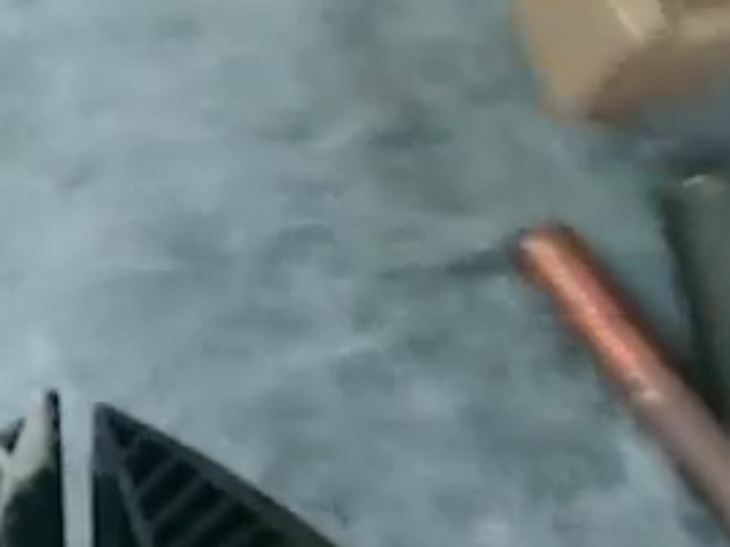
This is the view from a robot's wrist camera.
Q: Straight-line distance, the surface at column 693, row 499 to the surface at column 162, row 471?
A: 0.098 metres
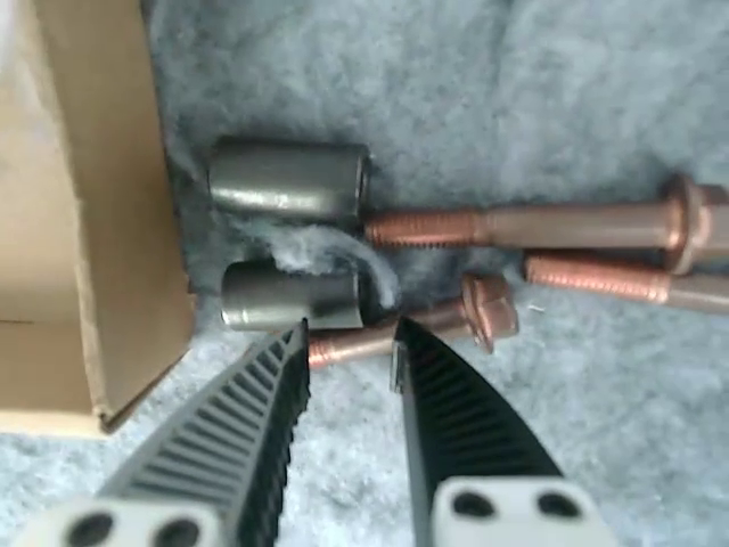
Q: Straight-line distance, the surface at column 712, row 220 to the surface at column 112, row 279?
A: 0.149 metres
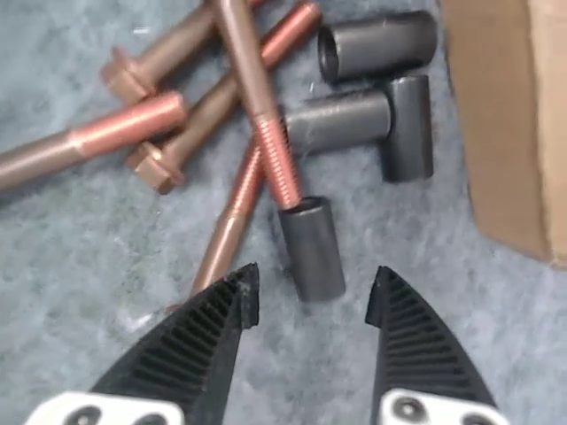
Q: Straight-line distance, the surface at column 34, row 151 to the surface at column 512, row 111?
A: 0.148 metres
